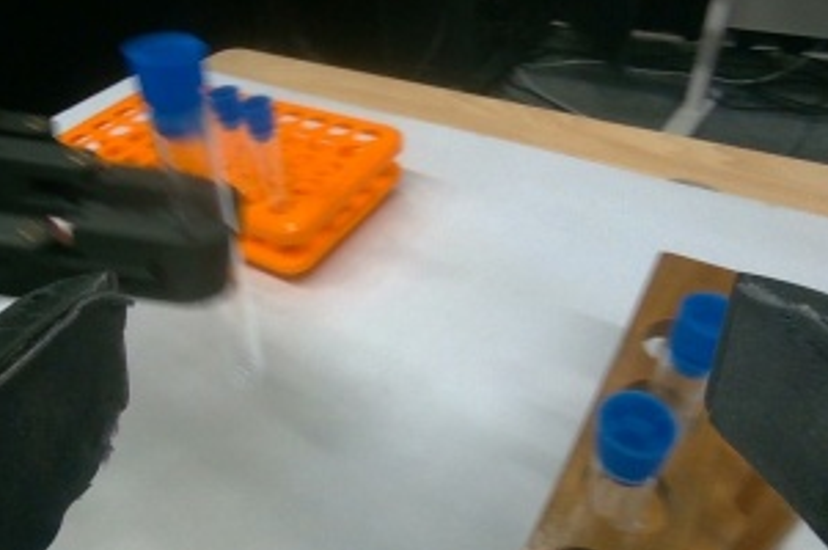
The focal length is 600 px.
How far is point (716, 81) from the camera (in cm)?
172.9
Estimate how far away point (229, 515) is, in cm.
25.7
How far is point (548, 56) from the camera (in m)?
2.04
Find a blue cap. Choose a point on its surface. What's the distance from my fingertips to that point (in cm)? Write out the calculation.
Where the fingertips would meet: at (401, 295), depth ≈ 11.2 cm
Blue cap: at (636, 419), depth ≈ 13.3 cm
Ahead = object depth - fingertip depth = 13.3 - 11.2 = 2.1 cm
Right of the fingertips ≈ 5.4 cm
Down from the fingertips ≈ 2.9 cm
Total distance = √(ahead² + right² + down²) = √(2.1² + 5.4² + 2.9²) = 6.5 cm
